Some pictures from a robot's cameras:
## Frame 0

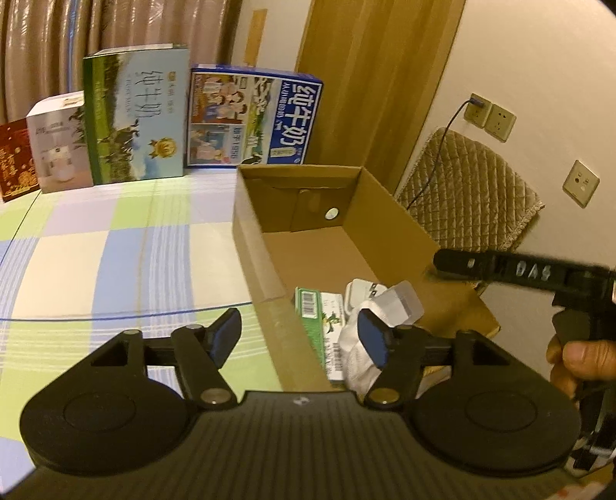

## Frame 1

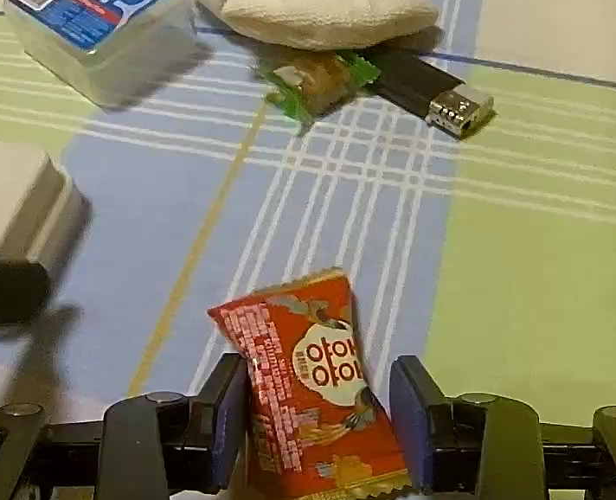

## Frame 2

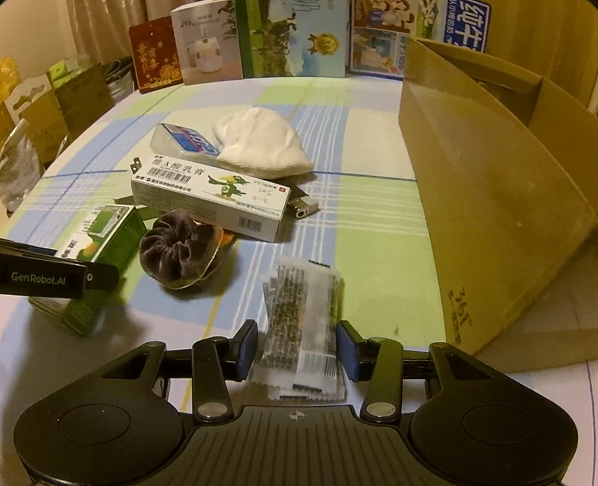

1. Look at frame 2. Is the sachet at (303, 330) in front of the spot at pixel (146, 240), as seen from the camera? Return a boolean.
True
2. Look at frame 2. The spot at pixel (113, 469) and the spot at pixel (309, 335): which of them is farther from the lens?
The spot at pixel (309, 335).
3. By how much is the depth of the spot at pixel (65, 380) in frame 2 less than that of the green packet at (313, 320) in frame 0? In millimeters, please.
169 mm.
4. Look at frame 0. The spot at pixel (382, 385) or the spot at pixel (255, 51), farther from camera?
The spot at pixel (255, 51).
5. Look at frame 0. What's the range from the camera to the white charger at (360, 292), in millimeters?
Approximately 391 mm.
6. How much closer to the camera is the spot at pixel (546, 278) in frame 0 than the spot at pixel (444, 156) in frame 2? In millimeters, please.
74 mm.
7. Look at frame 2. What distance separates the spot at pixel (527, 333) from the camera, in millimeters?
Approximately 95 mm.
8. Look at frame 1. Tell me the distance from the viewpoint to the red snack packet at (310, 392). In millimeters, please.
Approximately 140 mm.
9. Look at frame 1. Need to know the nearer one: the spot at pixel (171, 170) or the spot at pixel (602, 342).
The spot at pixel (602, 342).
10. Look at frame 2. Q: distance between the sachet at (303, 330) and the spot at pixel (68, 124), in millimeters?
Approximately 1238 mm.
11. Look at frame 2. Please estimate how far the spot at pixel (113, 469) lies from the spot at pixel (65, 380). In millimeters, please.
Approximately 186 mm.
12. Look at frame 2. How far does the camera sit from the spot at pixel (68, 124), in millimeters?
Approximately 787 mm.
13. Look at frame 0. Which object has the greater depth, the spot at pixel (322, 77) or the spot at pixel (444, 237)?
The spot at pixel (444, 237).
